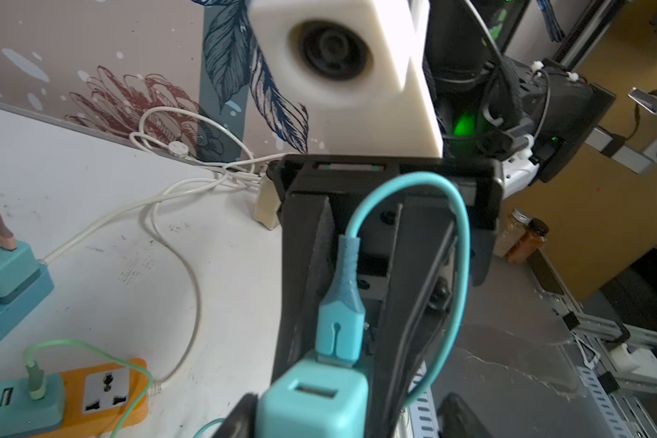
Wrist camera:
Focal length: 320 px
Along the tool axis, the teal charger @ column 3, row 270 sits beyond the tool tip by 17.8 centimeters.
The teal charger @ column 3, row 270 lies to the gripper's left.
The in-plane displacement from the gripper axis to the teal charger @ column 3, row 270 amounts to 31.6 centimeters to the left and 7.4 centimeters down.
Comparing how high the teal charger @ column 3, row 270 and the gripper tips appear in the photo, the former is higher.
